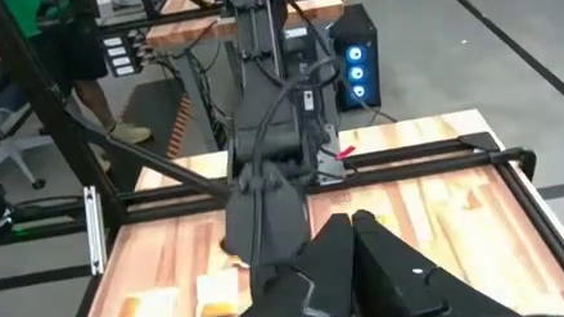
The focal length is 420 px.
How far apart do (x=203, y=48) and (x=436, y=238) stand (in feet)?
7.017

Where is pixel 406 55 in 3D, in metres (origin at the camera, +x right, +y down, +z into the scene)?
(0.895, -0.736, 2.937)

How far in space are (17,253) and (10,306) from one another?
0.328 metres

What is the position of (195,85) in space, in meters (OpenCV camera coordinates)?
(-0.360, -0.310, 1.816)

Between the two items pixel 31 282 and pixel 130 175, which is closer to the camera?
pixel 130 175

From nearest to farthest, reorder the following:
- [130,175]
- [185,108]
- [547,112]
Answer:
[130,175] < [547,112] < [185,108]

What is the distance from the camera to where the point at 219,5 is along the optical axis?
171.8 cm

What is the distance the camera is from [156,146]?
2474 mm

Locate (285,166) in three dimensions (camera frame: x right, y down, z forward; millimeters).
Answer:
(4, 7, 379)

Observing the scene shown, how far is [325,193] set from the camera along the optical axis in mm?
791

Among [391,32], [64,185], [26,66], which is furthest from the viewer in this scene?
[391,32]

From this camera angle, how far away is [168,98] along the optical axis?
2941 mm

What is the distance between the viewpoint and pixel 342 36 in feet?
7.392

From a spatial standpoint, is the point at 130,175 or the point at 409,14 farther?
the point at 409,14

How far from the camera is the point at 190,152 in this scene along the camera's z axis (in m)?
2.364

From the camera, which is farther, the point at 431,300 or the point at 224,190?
the point at 224,190

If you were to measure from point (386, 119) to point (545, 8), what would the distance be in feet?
6.510

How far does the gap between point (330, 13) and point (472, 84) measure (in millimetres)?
1326

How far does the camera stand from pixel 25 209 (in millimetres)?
876

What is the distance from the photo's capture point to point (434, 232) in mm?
665

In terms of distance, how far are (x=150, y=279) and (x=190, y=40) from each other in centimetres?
116.6

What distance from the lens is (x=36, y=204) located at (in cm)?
90.0

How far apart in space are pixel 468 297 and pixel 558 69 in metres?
2.978
